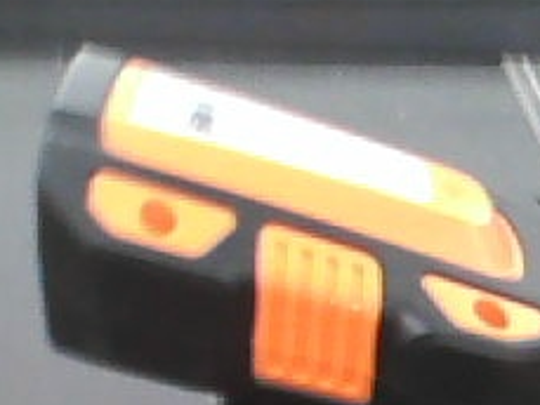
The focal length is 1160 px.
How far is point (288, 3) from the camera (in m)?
0.77
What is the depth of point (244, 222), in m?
0.19
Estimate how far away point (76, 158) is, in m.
0.19
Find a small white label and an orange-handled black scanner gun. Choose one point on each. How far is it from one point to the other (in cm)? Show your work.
Small white label: at (175, 107), depth ≈ 20.7 cm
Orange-handled black scanner gun: at (380, 323), depth ≈ 19.0 cm
Offset in the image plane ≈ 5.1 cm
Depth offset = 20.7 - 19.0 = 1.7 cm
Straight-line distance = √(offset in the image plane² + depth offset²) = √(5.1² + 1.7²) = 5.4 cm
